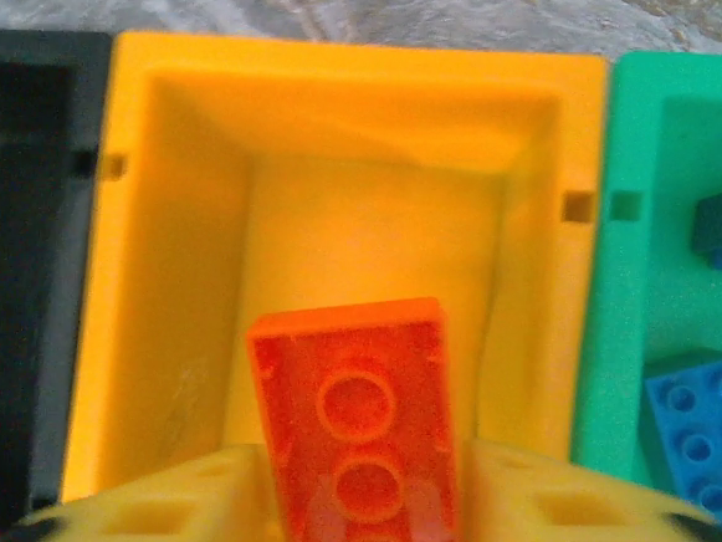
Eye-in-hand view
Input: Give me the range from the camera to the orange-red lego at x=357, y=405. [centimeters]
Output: approx. 7.9 centimeters
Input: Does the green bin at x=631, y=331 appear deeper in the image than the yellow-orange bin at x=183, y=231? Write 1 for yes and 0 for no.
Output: 0
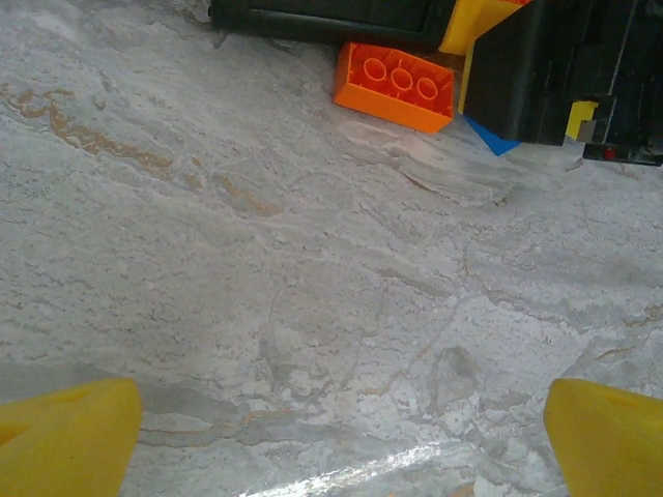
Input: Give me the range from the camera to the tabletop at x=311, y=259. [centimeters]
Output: approx. 20.0 centimeters
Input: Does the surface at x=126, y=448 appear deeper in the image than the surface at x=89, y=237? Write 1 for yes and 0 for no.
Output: 0
